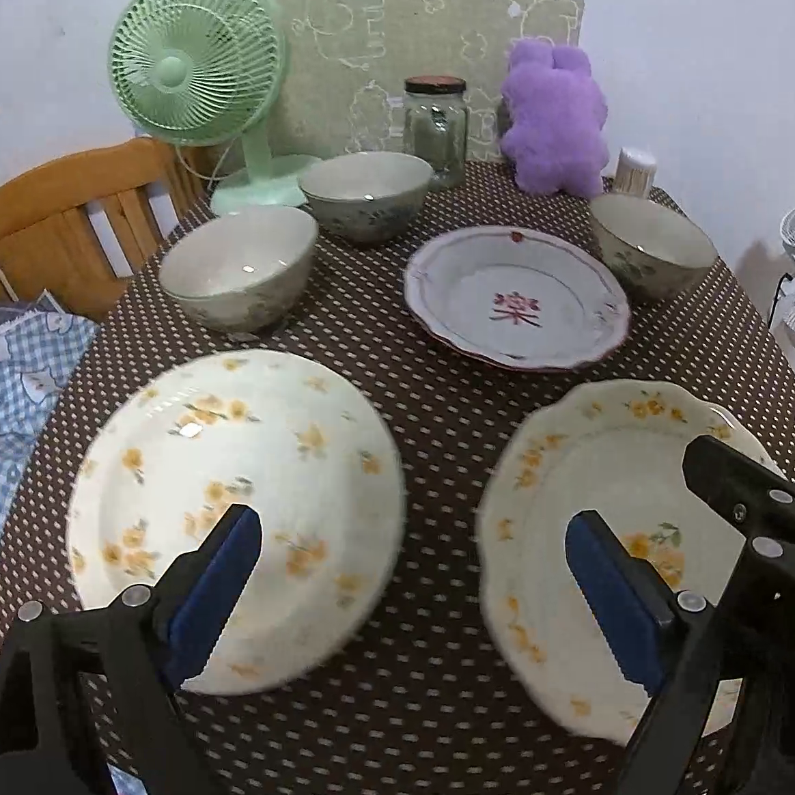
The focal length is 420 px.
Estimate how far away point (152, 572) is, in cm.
19.3
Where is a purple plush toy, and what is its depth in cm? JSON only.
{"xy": [554, 116], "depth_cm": 41.0}
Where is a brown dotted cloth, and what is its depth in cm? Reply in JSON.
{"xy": [448, 396], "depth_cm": 28.2}
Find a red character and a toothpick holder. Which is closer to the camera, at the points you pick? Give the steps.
Red character: at (516, 300), depth ≈ 33.6 cm
Toothpick holder: at (636, 171), depth ≈ 44.6 cm
Depths: 33.6 < 44.6
Answer: red character
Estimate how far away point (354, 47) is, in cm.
42.6
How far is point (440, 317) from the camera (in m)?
0.306
